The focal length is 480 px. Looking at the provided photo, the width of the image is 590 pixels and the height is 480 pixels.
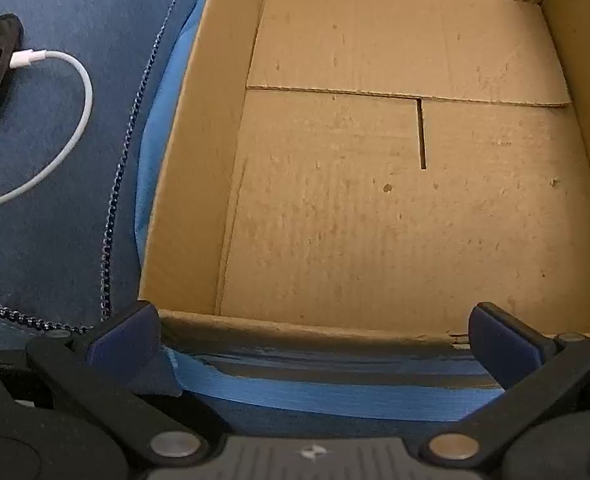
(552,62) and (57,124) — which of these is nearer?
(57,124)

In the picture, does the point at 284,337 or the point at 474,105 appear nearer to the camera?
the point at 284,337

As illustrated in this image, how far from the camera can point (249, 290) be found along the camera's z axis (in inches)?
11.86

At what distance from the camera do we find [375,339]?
0.618 feet

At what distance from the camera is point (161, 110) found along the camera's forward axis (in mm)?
384

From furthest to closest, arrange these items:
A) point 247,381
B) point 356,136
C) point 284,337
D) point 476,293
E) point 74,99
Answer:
point 356,136 > point 247,381 > point 476,293 > point 74,99 > point 284,337

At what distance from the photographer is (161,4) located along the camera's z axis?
377 millimetres

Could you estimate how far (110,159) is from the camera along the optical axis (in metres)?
0.319

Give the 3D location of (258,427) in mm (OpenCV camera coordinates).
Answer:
(-26, 133, 317)

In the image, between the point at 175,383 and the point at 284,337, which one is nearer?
the point at 284,337

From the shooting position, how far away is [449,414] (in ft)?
0.966

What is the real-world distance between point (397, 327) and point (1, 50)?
29.2 cm

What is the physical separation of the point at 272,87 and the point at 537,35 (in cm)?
24.7

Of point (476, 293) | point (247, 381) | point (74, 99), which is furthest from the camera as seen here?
point (247, 381)

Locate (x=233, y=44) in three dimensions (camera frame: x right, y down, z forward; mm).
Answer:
(-45, -139, 319)

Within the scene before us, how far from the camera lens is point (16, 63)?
0.731 ft

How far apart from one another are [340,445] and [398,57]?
357 mm

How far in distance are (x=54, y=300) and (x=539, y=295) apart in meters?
0.305

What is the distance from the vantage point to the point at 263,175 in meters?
0.332

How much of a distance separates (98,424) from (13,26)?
0.861 feet

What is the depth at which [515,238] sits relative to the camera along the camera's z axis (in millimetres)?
300

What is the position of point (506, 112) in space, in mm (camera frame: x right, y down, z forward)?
(168, -99, 339)

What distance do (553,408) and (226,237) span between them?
26.1cm
